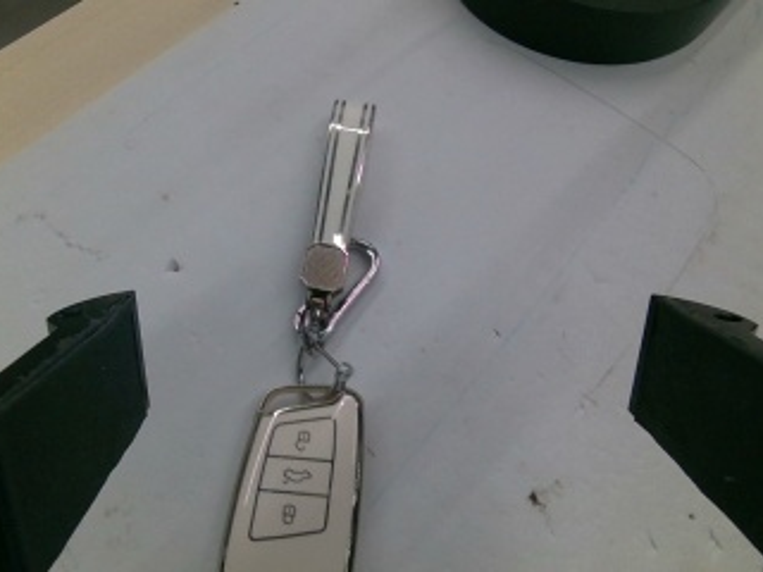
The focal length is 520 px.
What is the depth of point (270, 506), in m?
0.156
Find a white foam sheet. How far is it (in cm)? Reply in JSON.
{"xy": [537, 203], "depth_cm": 21.9}
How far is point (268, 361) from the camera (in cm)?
19.0
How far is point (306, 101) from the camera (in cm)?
23.9
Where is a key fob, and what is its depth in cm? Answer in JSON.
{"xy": [292, 532], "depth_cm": 15.2}
